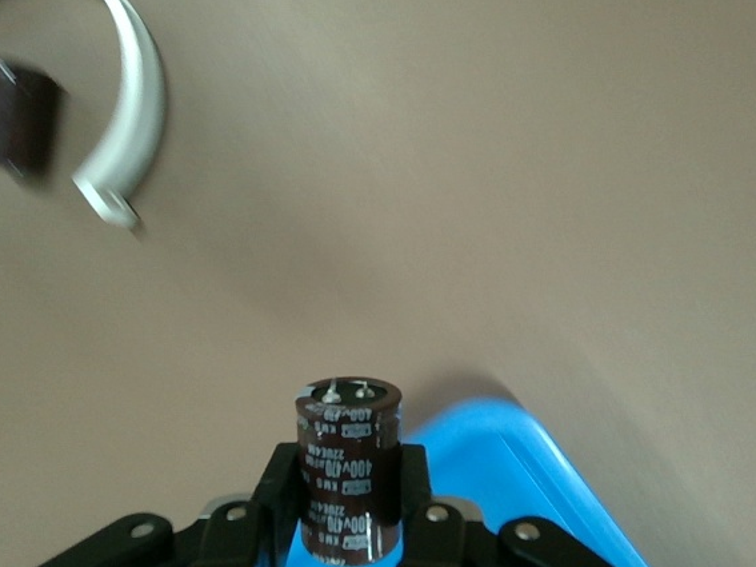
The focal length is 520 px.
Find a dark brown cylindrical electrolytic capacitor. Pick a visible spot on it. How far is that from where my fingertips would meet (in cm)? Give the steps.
Where the fingertips would meet: at (349, 491), depth ≈ 16.4 cm
Dark brown cylindrical electrolytic capacitor: at (347, 467), depth ≈ 14.2 cm
Ahead = object depth − fingertip depth = 14.2 − 16.4 = -2.2 cm
Right of the fingertips ≈ 0.1 cm
Down from the fingertips ≈ -1.5 cm
Distance = √(ahead² + right² + down²) = √((-2.2)² + 0.1² + (-1.5)²) = 2.7 cm
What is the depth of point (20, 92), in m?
0.30
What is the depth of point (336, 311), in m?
0.30
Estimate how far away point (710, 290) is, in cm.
27.9
